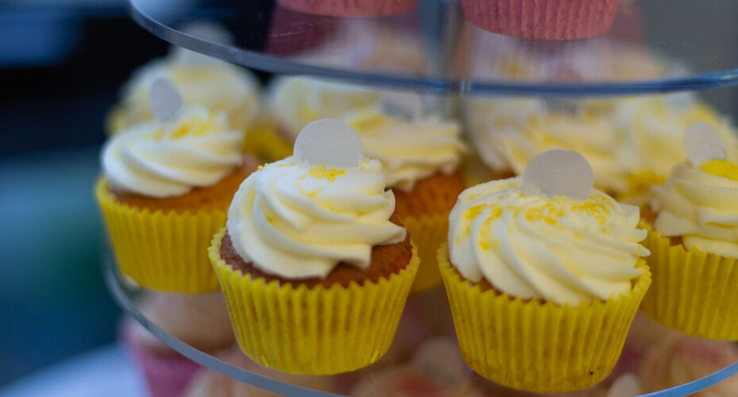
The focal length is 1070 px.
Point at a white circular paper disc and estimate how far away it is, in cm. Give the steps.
Pixel: (328, 144)
Edge pixels: (294, 143), (363, 147)
Apparent span = √((363 − 294)² + (147 − 143)²) = 69 px
Physical span ≈ 2.3 cm
Depth = focal length × physical span ÷ apparent span = 1070 × 2.3 ÷ 69 = 35.7 cm
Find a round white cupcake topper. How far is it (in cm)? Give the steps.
Pixel: (559, 175)
Edge pixels: (523, 174), (593, 175)
Apparent span = √((593 − 523)² + (175 − 174)²) = 70 px
Physical span ≈ 2.4 cm
Depth = focal length × physical span ÷ apparent span = 1070 × 2.4 ÷ 70 = 36.7 cm
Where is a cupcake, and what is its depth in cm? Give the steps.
Pixel: (316, 258)
Edge pixels: (309, 372), (323, 120)
Apparent span = √((323 − 309)² + (372 − 120)²) = 252 px
Physical span ≈ 8.5 cm
Depth = focal length × physical span ÷ apparent span = 1070 × 8.5 ÷ 252 = 36.1 cm
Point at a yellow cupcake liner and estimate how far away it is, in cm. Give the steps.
Pixel: (538, 334)
Edge pixels: (454, 323), (622, 344)
Apparent span = √((622 − 454)² + (344 − 323)²) = 169 px
Physical span ≈ 5.7 cm
Depth = focal length × physical span ÷ apparent span = 1070 × 5.7 ÷ 169 = 36.1 cm
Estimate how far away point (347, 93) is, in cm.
54.7
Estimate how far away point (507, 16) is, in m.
0.382
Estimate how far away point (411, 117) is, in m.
0.452
